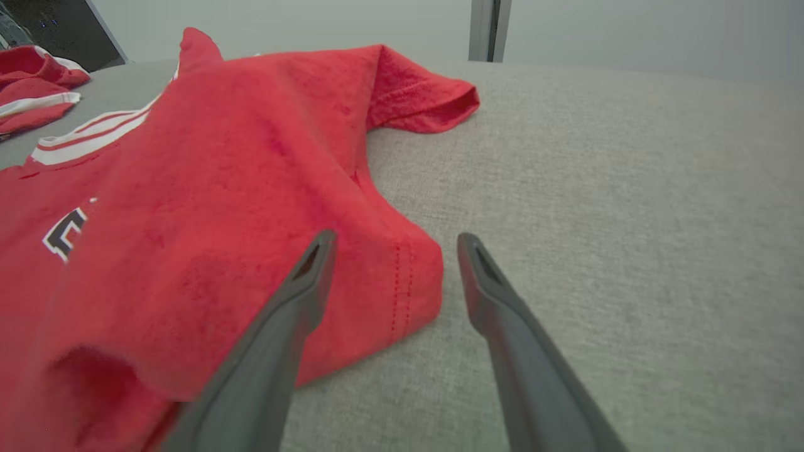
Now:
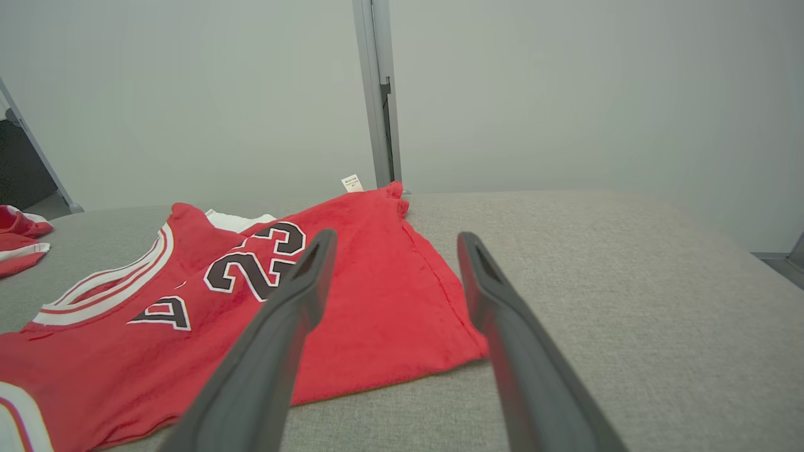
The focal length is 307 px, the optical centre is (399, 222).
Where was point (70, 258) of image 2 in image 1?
[97, 111]
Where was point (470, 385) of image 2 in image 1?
[730, 424]
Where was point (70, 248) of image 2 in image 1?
[101, 101]
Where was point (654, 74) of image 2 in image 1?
out of view
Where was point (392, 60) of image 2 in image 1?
out of view
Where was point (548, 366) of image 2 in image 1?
on the gripper
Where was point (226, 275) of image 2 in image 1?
hidden
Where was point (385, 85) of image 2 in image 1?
out of view
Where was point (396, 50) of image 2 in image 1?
out of view
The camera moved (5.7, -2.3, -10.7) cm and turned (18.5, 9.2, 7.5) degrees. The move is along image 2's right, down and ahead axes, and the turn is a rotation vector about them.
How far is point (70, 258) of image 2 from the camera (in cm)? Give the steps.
In image 1: (97, 111)
Lens distortion: too large to triangulate
Estimated depth ≈ 36.2 cm
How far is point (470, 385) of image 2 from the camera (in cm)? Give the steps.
In image 1: (730, 424)
Lens distortion: too large to triangulate
Estimated depth ≈ 18.9 cm
